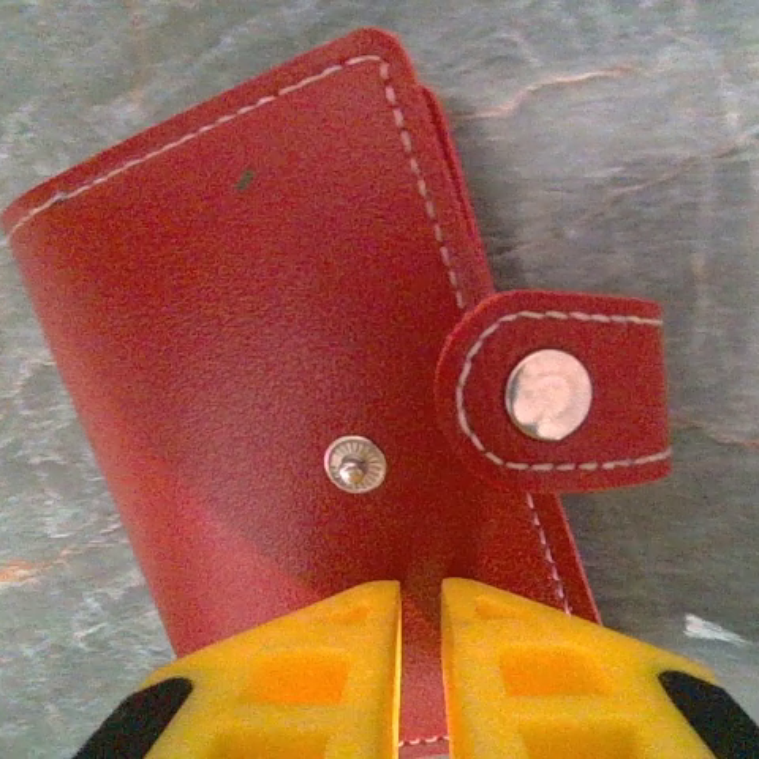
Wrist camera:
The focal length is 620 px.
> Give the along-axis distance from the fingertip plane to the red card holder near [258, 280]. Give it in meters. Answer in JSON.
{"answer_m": 0.011}
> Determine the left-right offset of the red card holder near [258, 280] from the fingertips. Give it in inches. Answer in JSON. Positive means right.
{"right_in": -0.9}
